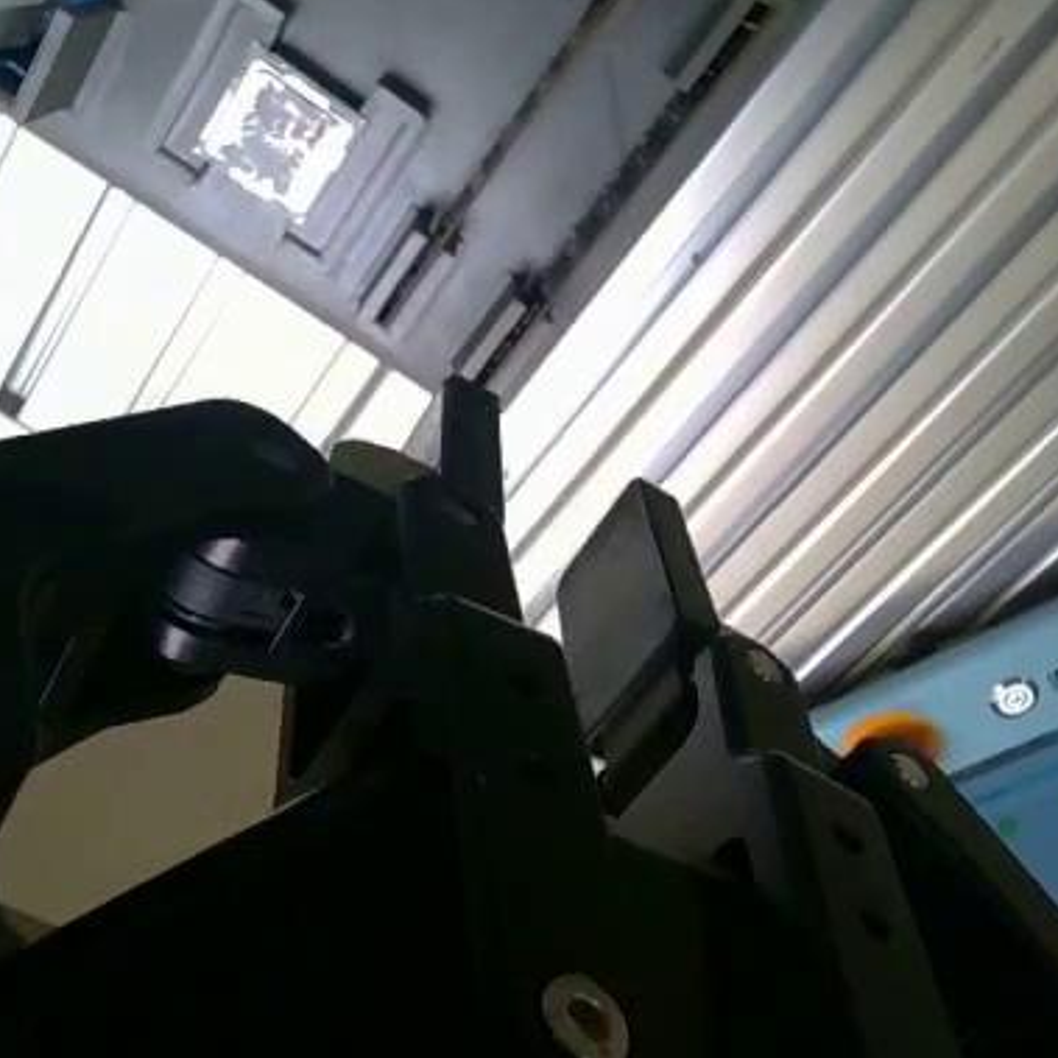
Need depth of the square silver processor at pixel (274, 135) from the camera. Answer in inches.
Approx. 12.5 inches.
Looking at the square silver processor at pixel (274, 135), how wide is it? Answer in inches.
Approx. 1.5 inches.
